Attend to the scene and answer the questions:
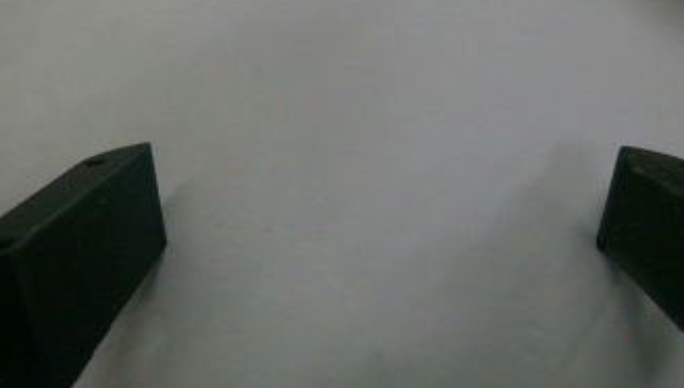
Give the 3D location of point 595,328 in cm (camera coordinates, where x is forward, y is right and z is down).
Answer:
(9.2, 5.2, 2.7)

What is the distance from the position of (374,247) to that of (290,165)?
0.088 ft

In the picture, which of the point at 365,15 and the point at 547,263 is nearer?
the point at 547,263

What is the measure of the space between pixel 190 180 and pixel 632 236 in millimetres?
90

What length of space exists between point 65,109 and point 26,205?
5.5 cm

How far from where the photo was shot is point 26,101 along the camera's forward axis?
11.1 cm

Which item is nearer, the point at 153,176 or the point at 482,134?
the point at 153,176

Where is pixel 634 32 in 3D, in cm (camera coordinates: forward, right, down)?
(12.1, 8.2, -4.5)

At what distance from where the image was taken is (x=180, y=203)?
0.335 feet

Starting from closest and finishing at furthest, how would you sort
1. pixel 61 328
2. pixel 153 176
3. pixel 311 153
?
pixel 61 328
pixel 153 176
pixel 311 153

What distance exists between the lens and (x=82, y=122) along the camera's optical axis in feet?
0.358

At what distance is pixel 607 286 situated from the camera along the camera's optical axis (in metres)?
0.095

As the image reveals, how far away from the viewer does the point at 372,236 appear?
9.9 cm

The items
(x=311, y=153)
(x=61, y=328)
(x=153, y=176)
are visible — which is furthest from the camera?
(x=311, y=153)

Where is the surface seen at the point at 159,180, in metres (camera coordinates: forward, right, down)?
(0.104, -0.041, -0.003)

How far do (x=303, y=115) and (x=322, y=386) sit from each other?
60 mm

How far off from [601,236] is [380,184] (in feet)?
0.161

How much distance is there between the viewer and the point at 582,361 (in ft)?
0.295

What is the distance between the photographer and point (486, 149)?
0.107m

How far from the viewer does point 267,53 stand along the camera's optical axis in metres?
0.117

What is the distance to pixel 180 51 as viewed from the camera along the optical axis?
0.117 m

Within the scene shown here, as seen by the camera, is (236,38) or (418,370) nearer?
(418,370)

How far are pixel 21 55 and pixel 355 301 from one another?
0.105m
